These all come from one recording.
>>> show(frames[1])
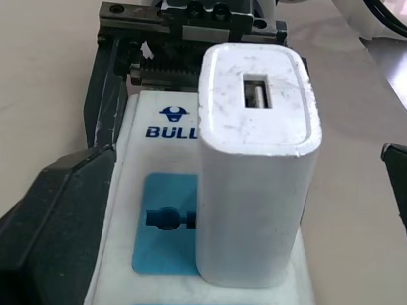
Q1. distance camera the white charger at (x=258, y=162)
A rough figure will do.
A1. 8 centimeters.

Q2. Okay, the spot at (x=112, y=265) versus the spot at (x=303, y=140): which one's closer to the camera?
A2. The spot at (x=303, y=140).

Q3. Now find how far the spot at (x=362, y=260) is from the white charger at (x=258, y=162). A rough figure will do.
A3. 8 centimeters.

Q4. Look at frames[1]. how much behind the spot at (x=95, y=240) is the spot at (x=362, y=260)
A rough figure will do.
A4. 5 centimeters.

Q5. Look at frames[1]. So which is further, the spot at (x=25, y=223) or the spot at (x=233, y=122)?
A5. The spot at (x=233, y=122).

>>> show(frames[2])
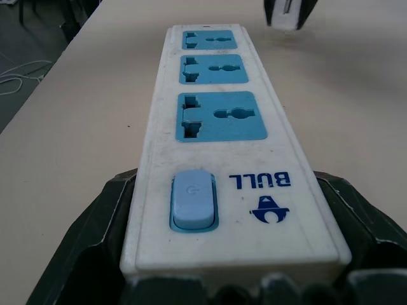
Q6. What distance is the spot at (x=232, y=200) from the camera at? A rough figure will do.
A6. 7 centimeters.

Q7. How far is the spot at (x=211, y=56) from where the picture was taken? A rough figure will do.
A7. 14 centimeters.

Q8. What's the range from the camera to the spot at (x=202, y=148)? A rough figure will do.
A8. 8 centimeters.

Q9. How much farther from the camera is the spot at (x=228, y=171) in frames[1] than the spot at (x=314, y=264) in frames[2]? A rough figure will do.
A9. 3 centimeters.

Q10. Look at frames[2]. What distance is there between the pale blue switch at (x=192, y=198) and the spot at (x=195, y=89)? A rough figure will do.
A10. 6 centimeters.

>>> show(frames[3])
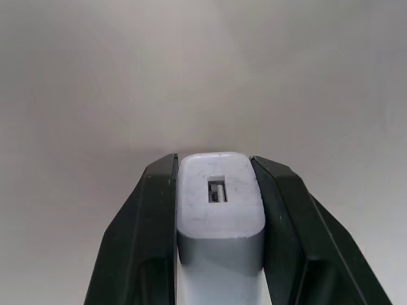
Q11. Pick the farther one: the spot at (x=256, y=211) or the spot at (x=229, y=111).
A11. The spot at (x=229, y=111).

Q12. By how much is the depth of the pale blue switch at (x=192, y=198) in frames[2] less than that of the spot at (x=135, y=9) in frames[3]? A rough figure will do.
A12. 3 centimeters.

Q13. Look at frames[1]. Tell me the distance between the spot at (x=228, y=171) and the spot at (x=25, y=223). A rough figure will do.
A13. 4 centimeters.

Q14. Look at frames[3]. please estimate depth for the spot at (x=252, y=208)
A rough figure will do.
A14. 8 centimeters.

